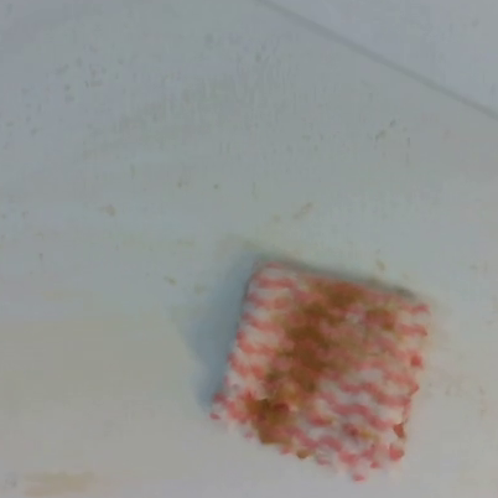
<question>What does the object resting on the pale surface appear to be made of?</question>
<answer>It appears to be made of a soft, textured fabric, possibly knitted or woven.</answer>
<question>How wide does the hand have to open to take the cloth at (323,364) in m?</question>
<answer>0.110 m.</answer>
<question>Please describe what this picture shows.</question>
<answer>The picture shows a small, roughly square pink-and-white striped cloth with brown stains, lying on a pale surface with scattered brownish marks.</answer>
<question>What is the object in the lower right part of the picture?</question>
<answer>A stained, striped piece of cloth</answer>
